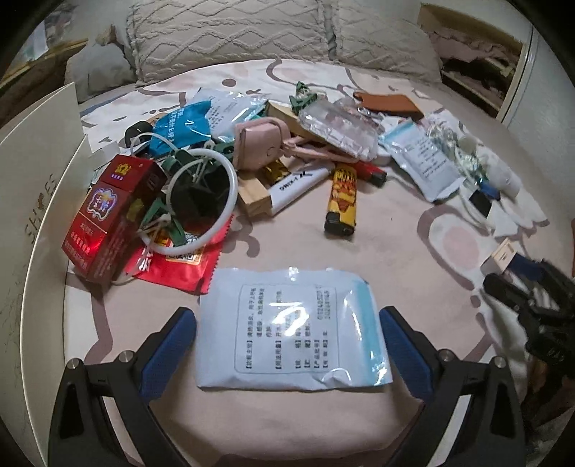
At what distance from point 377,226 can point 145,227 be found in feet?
0.54

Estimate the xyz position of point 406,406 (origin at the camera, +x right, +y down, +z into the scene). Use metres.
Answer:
(0.066, 0.087, 0.082)

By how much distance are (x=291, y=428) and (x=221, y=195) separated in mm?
143

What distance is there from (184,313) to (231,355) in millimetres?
31

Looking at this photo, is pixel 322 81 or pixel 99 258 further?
pixel 322 81

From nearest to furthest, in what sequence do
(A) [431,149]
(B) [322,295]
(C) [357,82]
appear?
(B) [322,295] → (A) [431,149] → (C) [357,82]

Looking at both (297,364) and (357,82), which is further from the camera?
(357,82)

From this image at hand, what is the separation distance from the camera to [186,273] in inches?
4.82

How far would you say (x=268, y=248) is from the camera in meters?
0.14

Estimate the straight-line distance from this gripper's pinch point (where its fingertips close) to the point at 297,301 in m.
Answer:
0.02

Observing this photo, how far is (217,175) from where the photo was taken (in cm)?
14.7

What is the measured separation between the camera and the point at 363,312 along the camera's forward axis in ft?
0.35

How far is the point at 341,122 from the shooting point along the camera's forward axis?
0.18 metres

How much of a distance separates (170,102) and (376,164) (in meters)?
0.33

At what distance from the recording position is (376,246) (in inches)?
5.68

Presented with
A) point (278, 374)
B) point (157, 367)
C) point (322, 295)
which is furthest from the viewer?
point (322, 295)

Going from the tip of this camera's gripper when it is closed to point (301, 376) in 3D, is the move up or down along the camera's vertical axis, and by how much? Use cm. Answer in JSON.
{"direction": "down", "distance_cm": 2.6}

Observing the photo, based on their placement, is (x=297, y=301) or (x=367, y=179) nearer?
(x=297, y=301)

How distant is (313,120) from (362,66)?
0.80 meters

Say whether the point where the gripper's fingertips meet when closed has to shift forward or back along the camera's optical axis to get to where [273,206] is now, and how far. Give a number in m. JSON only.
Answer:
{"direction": "forward", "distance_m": 0.024}

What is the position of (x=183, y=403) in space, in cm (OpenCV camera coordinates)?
(-5.0, 7.8, 8.1)

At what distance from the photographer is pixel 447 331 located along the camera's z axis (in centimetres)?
10.7

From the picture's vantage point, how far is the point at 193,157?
0.465 feet

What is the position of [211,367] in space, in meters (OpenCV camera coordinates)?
(-0.036, 0.060, 0.093)

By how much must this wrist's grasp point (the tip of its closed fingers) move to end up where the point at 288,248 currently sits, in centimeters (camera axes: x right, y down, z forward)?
(0.2, -3.3, 0.9)

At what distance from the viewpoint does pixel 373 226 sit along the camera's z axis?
0.15 meters

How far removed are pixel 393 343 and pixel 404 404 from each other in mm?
41
